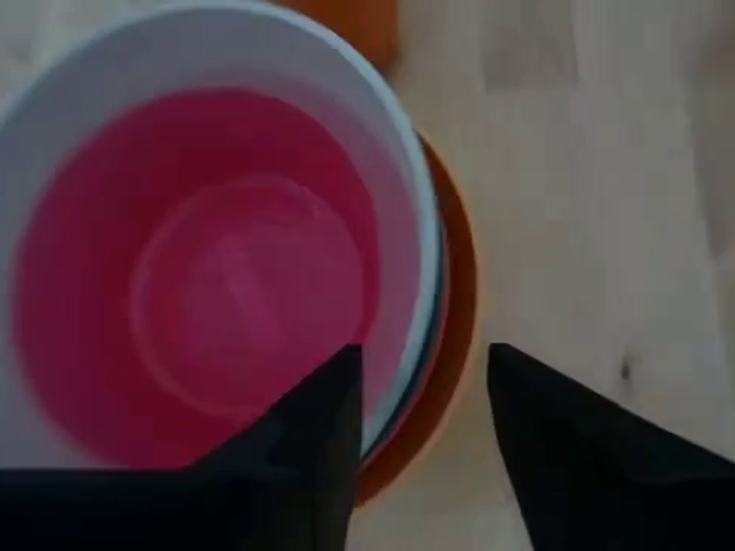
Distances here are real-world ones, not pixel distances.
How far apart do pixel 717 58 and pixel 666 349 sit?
126 mm

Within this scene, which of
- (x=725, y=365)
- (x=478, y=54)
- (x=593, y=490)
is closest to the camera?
(x=593, y=490)

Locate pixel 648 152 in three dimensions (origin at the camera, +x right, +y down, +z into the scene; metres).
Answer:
(0.119, -0.052, 0.206)

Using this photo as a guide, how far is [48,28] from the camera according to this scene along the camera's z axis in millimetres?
312

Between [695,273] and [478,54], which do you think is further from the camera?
[478,54]

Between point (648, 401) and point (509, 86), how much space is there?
0.486 ft

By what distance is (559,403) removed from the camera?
0.244 ft

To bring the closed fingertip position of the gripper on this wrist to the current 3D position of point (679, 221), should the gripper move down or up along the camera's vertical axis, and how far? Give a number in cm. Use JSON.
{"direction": "up", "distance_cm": 4.2}

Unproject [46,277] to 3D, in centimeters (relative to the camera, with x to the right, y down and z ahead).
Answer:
(-10.0, 0.1, 15.6)

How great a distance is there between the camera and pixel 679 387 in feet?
0.610

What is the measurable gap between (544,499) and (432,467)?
13.3 centimetres

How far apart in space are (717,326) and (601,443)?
0.534 feet

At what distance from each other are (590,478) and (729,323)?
0.165 metres

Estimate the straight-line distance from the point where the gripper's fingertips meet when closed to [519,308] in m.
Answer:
0.111

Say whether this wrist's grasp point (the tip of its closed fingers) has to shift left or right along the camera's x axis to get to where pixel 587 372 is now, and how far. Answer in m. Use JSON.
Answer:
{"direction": "right", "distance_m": 0.075}

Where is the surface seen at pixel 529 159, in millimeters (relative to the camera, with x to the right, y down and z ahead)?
(72, -51, 218)

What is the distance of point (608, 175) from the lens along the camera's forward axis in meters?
0.208

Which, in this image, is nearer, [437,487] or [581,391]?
[581,391]

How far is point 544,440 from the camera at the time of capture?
0.076 metres

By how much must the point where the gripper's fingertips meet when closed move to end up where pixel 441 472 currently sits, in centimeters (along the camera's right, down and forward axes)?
(1.8, 6.1, 9.2)

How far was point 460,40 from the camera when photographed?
0.239 metres

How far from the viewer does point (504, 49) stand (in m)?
0.232

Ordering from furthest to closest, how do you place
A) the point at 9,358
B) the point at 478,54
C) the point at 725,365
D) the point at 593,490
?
the point at 478,54 > the point at 725,365 > the point at 9,358 > the point at 593,490

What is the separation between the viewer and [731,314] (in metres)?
0.186

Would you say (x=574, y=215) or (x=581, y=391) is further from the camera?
(x=574, y=215)

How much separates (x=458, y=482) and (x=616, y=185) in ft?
0.459

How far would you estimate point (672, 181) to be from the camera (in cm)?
20.1
